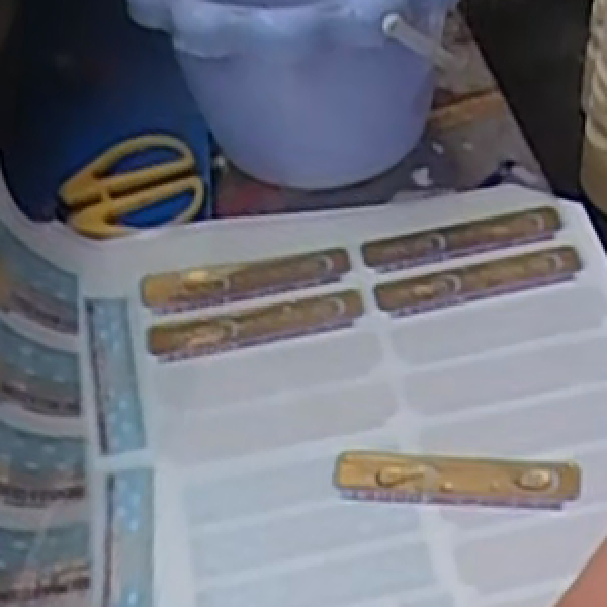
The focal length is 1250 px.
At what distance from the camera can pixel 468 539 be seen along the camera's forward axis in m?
0.448

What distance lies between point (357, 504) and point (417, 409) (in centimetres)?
5.1

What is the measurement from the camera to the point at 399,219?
579 millimetres

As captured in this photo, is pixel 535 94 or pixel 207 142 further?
pixel 535 94

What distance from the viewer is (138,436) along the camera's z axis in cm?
50.4

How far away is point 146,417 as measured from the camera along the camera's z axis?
0.511 m

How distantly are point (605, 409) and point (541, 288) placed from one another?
0.232 ft

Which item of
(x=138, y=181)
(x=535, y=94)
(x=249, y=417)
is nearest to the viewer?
(x=249, y=417)

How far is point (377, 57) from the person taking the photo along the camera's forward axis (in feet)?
1.680

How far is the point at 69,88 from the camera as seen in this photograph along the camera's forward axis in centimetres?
68.6

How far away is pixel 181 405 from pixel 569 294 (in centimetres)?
17.2

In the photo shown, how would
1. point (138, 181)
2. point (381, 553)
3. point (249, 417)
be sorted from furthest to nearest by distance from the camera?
point (138, 181)
point (249, 417)
point (381, 553)

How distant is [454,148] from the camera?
61.5cm

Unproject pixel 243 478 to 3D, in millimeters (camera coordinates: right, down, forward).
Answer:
(-23, 68, 486)

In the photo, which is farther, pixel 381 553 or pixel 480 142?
pixel 480 142

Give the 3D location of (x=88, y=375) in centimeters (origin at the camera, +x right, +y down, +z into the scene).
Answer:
(-8.8, 3.0, 52.4)

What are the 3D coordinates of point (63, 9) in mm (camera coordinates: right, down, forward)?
(-122, -151, 661)

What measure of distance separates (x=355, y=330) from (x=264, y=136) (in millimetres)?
101

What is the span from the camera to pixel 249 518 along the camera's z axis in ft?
1.547

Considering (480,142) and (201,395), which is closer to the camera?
(201,395)

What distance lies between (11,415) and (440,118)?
0.858ft

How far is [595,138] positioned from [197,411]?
0.538 meters

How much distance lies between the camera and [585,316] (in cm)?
52.3
